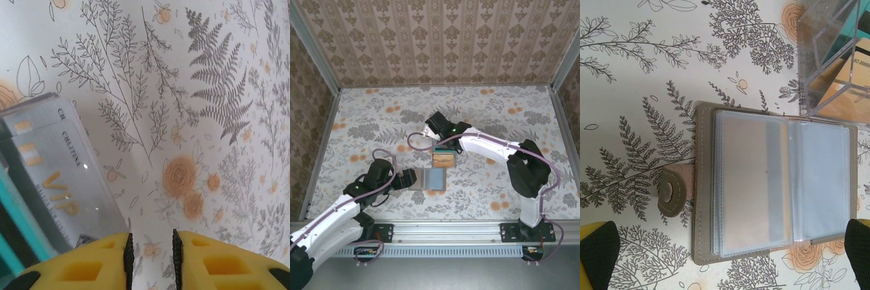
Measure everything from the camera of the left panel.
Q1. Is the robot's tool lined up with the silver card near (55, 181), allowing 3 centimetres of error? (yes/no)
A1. no

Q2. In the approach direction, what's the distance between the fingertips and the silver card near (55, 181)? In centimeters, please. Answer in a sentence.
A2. Along the tool axis, the silver card near (55, 181) sits beyond the tool tip by 3.5 centimetres.

